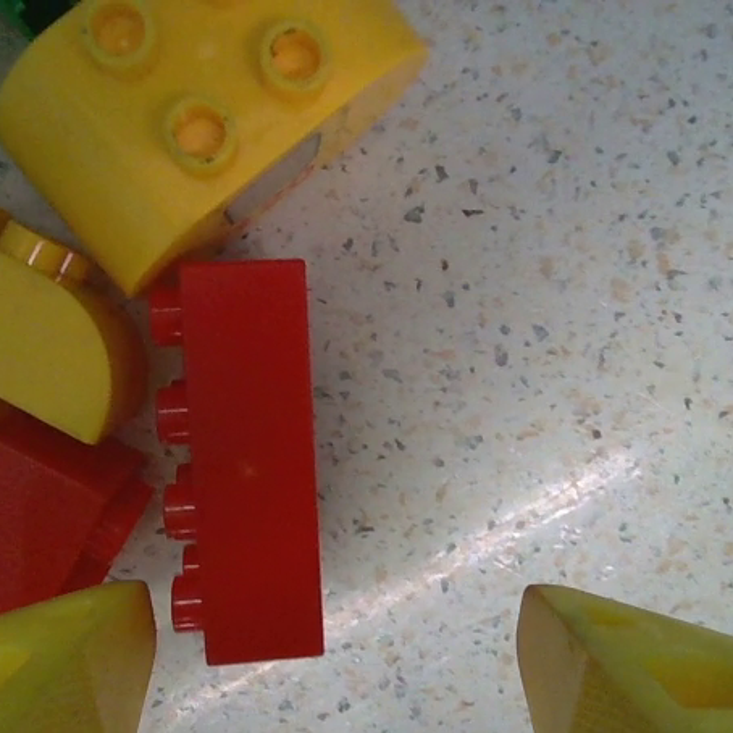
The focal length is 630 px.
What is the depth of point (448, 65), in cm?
12.5
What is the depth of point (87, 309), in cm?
9.3
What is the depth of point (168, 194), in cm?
8.5
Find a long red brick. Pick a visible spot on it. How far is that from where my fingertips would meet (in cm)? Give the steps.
Where the fingertips would meet: at (334, 617), depth ≈ 9.3 cm
Long red brick: at (242, 460), depth ≈ 9.7 cm
Forward = object depth - fingertip depth = 9.7 - 9.3 = 0.4 cm
Right of the fingertips ≈ -1.4 cm
Down from the fingertips ≈ -2.3 cm
Distance = √(forward² + right² + down²) = √(0.4² + (-1.4)² + (-2.3)²) = 2.7 cm
